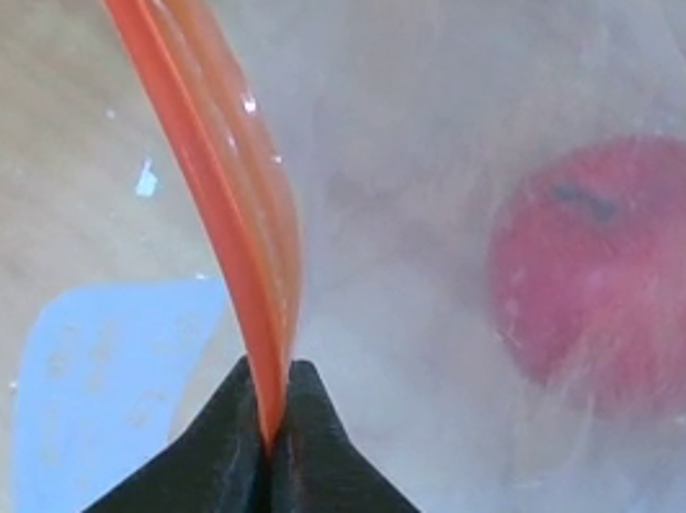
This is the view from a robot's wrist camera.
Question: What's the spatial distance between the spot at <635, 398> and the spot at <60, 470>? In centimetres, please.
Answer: Estimated: 19.7 centimetres.

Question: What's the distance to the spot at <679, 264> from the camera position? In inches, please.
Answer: Looks like 13.0 inches.

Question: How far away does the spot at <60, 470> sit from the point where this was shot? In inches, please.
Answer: 13.7 inches from the camera.

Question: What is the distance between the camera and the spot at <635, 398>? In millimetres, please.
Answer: 329 millimetres.

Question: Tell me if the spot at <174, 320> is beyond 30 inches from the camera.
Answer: no

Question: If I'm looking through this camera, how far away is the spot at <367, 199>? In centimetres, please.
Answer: The depth is 34.5 centimetres.

